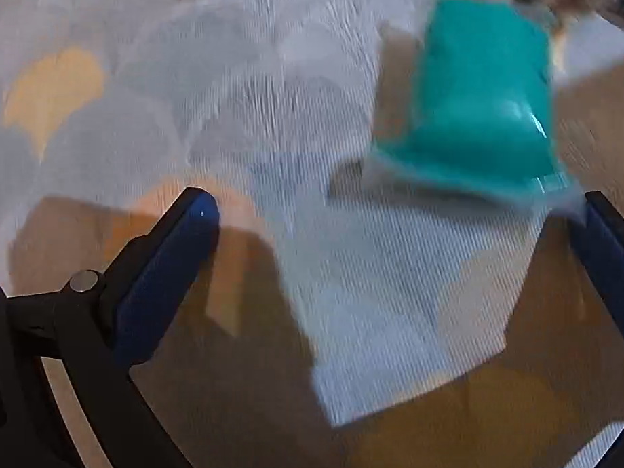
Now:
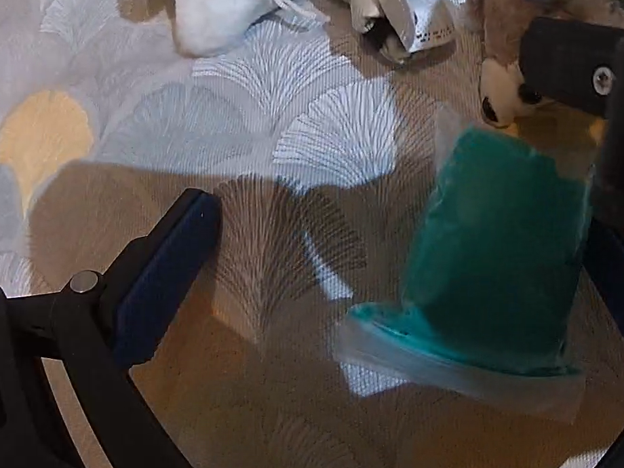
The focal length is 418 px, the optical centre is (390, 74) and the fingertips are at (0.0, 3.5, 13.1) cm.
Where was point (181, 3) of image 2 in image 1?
out of view
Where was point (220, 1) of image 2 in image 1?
out of view
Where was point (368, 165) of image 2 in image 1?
[360, 56]
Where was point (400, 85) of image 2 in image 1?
out of view
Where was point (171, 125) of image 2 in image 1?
[180, 52]
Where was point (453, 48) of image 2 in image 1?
out of view
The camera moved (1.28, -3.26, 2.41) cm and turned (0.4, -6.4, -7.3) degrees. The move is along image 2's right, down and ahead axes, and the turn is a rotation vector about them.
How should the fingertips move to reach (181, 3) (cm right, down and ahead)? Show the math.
Same point in image 1: out of view, so can't triangulate
Depth by eye: about 12.9 cm
Right of the camera: about -7.2 cm
Down from the camera: about -2.4 cm
Offset = (right, down, depth) - fingertips = (-7.2, -2.4, 12.9) - (0.0, 3.5, 13.1) = (-7.2, -5.9, -0.2) cm
Between the fingers? no
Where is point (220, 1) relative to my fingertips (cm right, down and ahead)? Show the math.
Same point in image 1: out of view, so can't triangulate
Depth by eye: about 13.0 cm
Right of the camera: about -5.7 cm
Down from the camera: about -2.4 cm
Offset = (right, down, depth) - fingertips = (-5.7, -2.4, 13.0) - (0.0, 3.5, 13.1) = (-5.7, -5.9, -0.1) cm
Between the fingers? no
